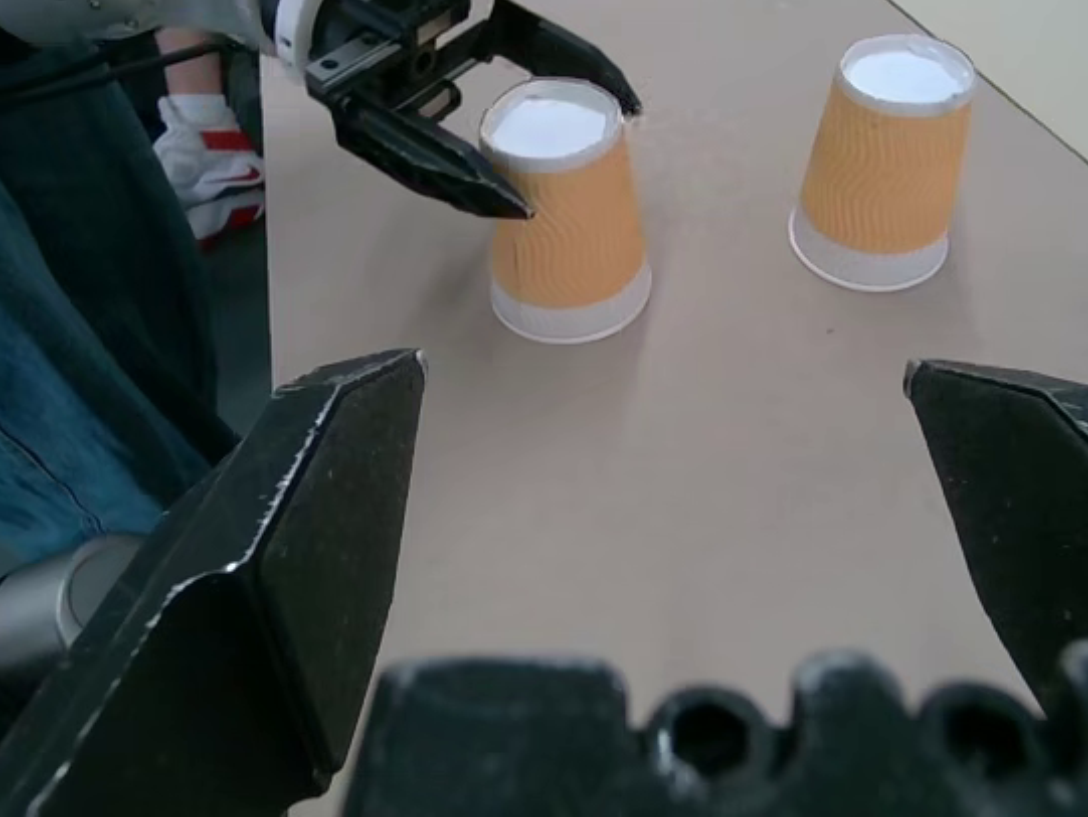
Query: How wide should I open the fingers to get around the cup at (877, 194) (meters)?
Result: Around 0.06 meters across.
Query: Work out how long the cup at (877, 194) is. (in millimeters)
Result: Around 103 millimeters, longest side.
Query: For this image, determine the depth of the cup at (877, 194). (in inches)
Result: Depth: 12 inches.
